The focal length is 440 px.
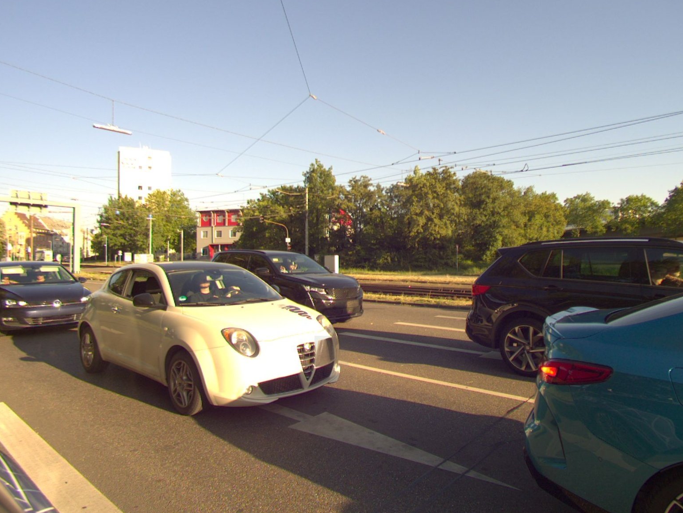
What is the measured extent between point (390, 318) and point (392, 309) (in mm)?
2004

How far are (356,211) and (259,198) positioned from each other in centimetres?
1667

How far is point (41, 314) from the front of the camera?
890cm

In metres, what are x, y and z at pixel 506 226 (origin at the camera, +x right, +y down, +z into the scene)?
(17.51, -3.09, 45.92)

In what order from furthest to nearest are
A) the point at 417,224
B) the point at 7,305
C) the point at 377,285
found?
the point at 417,224, the point at 377,285, the point at 7,305

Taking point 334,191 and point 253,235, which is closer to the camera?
point 334,191

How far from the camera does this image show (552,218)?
5854cm

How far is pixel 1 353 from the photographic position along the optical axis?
7325 mm

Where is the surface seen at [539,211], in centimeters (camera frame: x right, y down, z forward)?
(2662, -590, 5827)

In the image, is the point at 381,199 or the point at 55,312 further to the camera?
the point at 381,199

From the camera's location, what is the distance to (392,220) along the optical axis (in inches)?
2404

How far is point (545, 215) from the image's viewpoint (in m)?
59.3

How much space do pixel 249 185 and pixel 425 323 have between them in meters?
18.9

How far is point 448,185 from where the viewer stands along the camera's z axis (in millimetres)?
48327

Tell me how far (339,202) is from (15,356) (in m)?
48.9

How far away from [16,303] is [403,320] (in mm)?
8055

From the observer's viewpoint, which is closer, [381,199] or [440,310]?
[440,310]

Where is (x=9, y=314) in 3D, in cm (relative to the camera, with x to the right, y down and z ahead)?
(-616, 104, 847)

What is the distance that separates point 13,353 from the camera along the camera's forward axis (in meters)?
7.34

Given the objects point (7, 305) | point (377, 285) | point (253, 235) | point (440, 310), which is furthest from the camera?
point (253, 235)

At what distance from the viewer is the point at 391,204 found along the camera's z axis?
57907 mm

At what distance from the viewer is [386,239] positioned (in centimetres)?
5250

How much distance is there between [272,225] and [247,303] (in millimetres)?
58849
